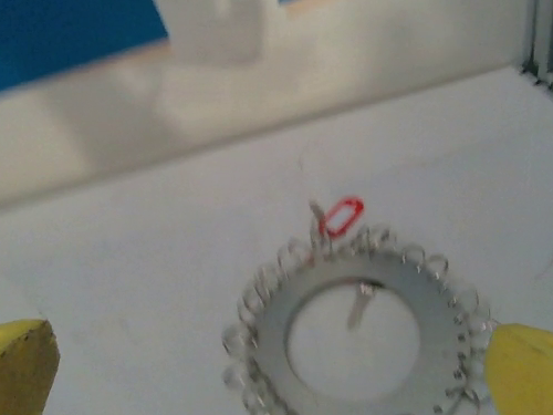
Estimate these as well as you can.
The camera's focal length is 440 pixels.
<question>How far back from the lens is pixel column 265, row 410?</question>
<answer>roughly 0.268 metres</answer>
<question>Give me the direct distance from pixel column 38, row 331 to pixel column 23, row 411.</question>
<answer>roughly 0.015 metres</answer>
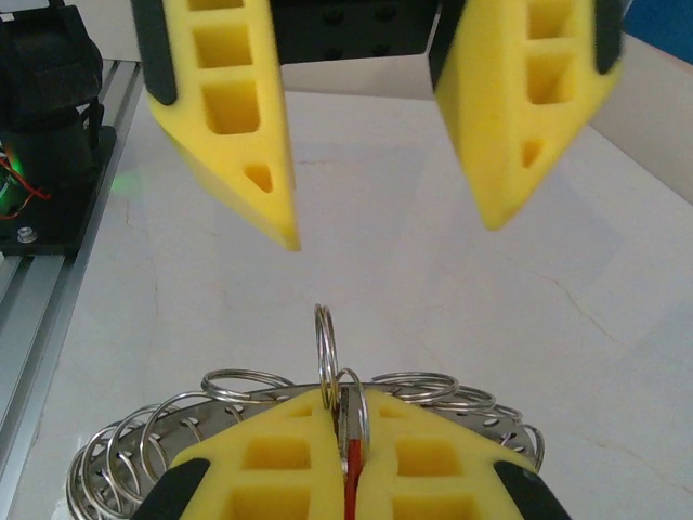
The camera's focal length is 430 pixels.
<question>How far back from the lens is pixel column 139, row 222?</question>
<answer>roughly 0.370 metres</answer>
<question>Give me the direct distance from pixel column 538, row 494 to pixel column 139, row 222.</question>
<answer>roughly 0.381 metres</answer>
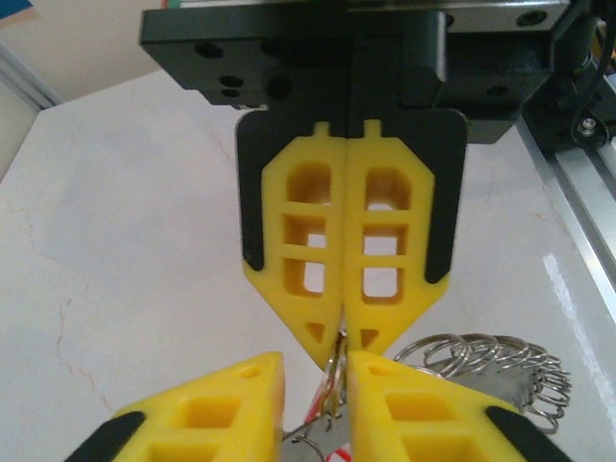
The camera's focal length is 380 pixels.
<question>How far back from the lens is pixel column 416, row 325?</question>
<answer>roughly 0.279 metres</answer>
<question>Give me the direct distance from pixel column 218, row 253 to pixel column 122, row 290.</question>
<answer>roughly 0.111 metres</answer>
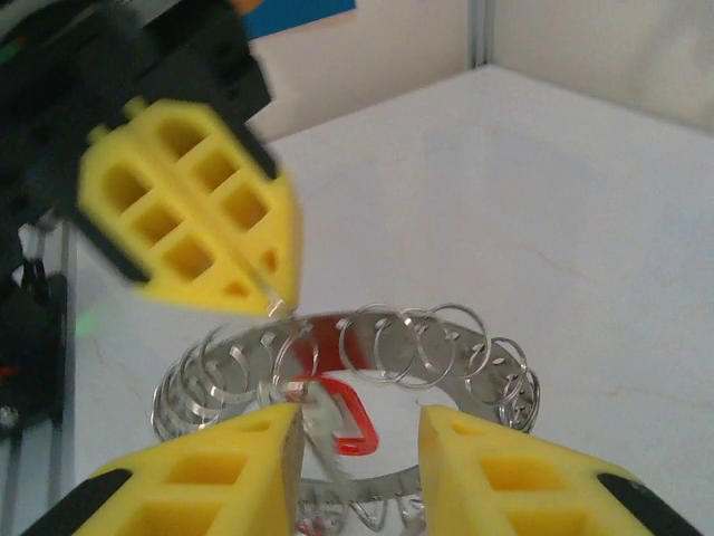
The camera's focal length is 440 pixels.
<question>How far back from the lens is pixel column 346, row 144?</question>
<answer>roughly 0.618 metres</answer>
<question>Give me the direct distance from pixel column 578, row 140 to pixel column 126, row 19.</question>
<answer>roughly 0.545 metres</answer>
